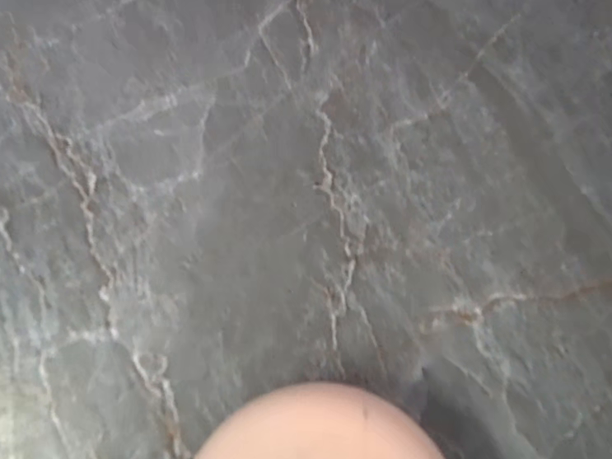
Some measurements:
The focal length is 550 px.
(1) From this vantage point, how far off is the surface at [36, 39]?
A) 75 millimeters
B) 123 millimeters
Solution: B
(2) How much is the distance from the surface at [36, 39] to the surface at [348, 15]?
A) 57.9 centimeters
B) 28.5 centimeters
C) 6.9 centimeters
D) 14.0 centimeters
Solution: C
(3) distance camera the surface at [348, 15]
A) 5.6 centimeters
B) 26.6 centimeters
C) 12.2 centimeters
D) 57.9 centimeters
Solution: C
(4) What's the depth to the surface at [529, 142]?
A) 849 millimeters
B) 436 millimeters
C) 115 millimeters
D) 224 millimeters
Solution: C
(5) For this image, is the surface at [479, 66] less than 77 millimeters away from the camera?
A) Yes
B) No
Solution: B
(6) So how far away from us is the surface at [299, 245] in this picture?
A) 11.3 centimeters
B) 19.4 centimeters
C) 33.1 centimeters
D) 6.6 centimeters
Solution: A
